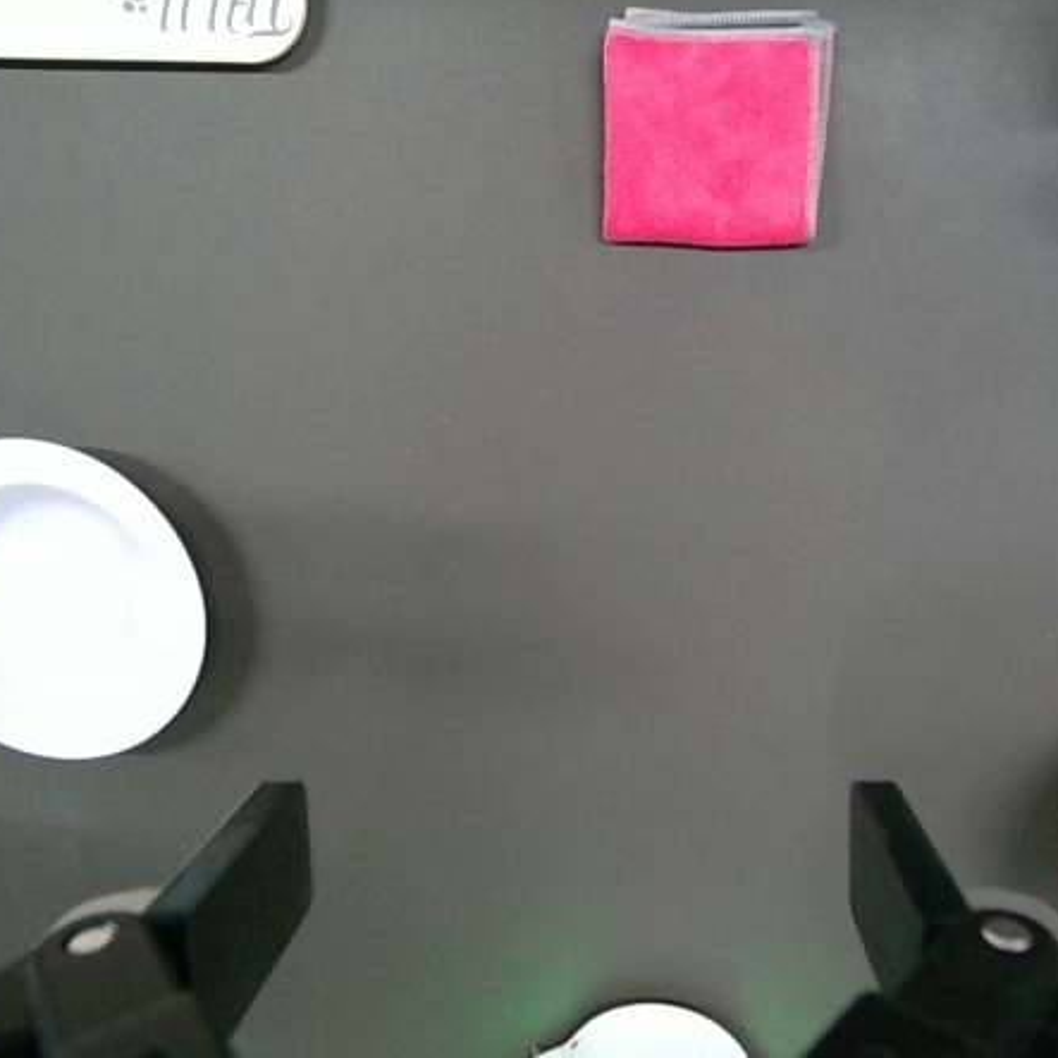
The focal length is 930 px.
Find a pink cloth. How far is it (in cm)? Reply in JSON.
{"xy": [715, 96], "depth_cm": 50.2}
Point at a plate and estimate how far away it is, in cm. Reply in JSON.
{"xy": [46, 605], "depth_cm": 62.1}
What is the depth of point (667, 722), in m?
0.603
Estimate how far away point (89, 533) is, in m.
0.604
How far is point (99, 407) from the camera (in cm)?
59.4
